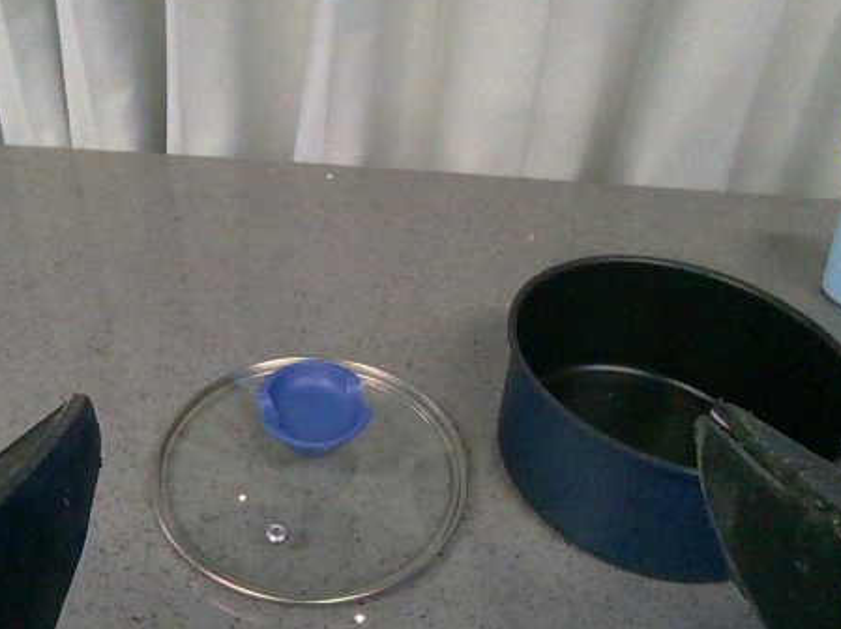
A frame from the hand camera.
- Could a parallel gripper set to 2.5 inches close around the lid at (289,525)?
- No
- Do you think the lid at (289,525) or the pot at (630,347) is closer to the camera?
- The lid
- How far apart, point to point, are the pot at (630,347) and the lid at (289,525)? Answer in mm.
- 243 millimeters
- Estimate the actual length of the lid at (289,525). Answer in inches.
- 6.6 inches
